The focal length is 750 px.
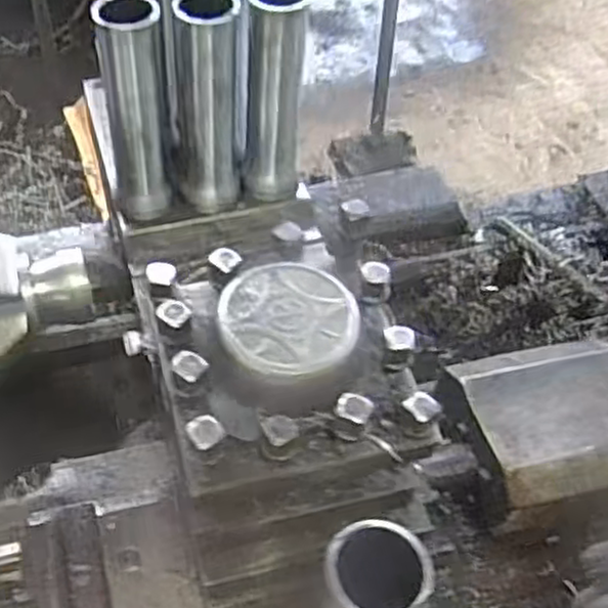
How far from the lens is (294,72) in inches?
25.20

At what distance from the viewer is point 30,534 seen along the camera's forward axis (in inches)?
22.16

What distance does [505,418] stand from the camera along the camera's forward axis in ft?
1.79

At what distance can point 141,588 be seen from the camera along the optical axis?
21.26 inches

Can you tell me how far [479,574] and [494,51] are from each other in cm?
218.8

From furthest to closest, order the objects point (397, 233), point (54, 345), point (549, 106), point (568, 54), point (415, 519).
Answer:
point (568, 54) > point (549, 106) > point (397, 233) > point (54, 345) > point (415, 519)

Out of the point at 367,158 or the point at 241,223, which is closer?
the point at 241,223

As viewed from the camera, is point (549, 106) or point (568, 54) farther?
point (568, 54)

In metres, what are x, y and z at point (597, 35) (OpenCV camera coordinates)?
(0.930, -0.857, 2.556)

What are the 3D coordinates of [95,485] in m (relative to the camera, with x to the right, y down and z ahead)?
(-0.178, 0.155, 0.622)

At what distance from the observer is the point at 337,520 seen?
52.6 cm

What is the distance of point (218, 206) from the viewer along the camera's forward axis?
71.3 cm

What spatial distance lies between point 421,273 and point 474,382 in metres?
0.25

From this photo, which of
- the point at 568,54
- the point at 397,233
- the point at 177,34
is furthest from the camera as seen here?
the point at 568,54

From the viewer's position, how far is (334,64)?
7.915ft

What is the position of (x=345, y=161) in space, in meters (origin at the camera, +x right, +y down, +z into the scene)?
(0.045, -0.159, 0.857)

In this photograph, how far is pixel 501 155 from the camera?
7.045 ft

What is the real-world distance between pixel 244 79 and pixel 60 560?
415 mm

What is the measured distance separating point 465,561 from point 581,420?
137 millimetres

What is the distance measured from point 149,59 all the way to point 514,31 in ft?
6.94

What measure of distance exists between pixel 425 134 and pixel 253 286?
1.89m

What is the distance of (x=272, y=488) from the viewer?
1.615ft

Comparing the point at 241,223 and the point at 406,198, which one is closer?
the point at 241,223
